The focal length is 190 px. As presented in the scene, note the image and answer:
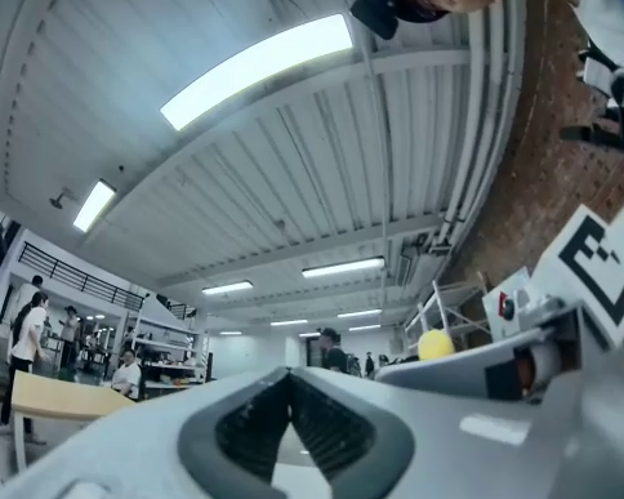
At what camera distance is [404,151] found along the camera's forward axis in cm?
159.3

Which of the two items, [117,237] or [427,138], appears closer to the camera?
[427,138]

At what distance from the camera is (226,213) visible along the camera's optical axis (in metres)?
2.041

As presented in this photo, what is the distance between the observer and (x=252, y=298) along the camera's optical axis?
4022 millimetres

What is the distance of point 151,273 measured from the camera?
3069mm

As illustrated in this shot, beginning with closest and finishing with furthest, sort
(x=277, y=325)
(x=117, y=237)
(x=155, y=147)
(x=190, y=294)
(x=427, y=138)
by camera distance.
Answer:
(x=155, y=147) < (x=427, y=138) < (x=117, y=237) < (x=190, y=294) < (x=277, y=325)

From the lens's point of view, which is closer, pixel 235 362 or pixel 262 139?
pixel 262 139

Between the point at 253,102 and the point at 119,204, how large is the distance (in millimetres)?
1687

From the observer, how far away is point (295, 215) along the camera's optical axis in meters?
2.205

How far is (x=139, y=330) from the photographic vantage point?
7.898 feet

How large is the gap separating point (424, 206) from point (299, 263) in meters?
1.906

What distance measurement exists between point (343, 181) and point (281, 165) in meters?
0.599

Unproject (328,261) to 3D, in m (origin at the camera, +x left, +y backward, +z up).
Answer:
(-0.260, -3.122, -0.182)

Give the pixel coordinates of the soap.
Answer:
(436, 344)

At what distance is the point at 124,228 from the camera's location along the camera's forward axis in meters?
1.934

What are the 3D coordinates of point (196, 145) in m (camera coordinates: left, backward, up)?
(0.785, -1.169, 0.773)

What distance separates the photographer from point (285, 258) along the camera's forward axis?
2.621 metres

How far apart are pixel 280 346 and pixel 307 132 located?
4.102m
